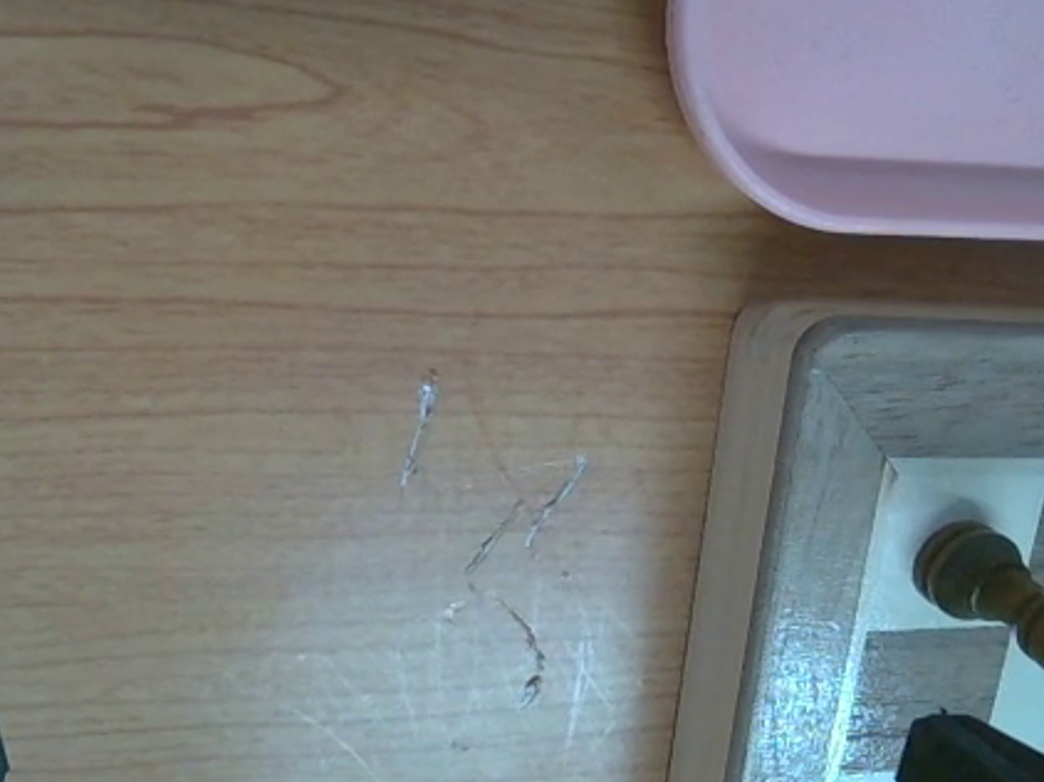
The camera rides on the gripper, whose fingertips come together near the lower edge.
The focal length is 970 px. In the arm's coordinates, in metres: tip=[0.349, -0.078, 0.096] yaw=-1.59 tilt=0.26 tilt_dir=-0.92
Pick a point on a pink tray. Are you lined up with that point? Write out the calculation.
Pink tray: pixel (926, 45)
Where the gripper would land: (359, 495)
Error right in the image: about 0.100 m
Error up in the image: about 0.077 m
Image right, in the arm's axes = (cos(yaw), sin(yaw)) = (cos(-1.59), sin(-1.59)) = (-0.019, -1.000)
Image up, in the arm's axes = (-sin(yaw), cos(yaw)) = (1.000, -0.019)
Move = error right * image right + error up * image up = 0.100 * (-0.019, -1.000) + 0.077 * (1.000, -0.019) = (0.075, -0.101) m
New position = tip + move = (0.349, -0.078) + (0.075, -0.101) = (0.424, -0.179) m
Distance to move = sqrt(0.075^2 + (-0.101)^2) = 0.126 m
Lined up (within 0.02 m)? 0.126 >= 0.02, so no
